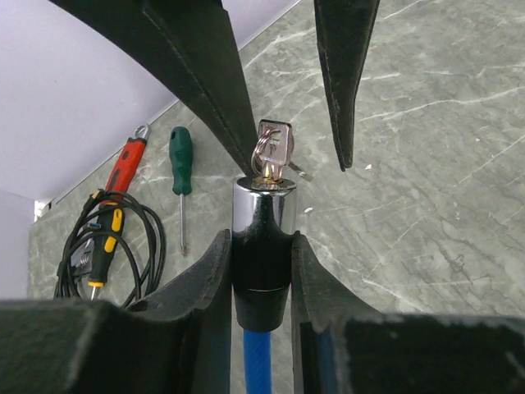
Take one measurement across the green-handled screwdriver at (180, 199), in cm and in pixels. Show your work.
Physical span ~ 14.9 cm
Endpoints: (180, 126), (180, 249)
Span in the image = 249 - 126 = 123 px
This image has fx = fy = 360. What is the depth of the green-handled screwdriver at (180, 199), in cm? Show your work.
Distance = focal length * physical span / span in the image = 360 * 14.9 / 123 = 43.6 cm
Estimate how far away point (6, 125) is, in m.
0.493
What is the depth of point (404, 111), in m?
0.322
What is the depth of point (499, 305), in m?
0.235
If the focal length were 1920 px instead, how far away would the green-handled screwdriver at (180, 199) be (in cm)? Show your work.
Distance = focal length * physical span / span in the image = 1920 * 14.9 / 123 = 232.6 cm
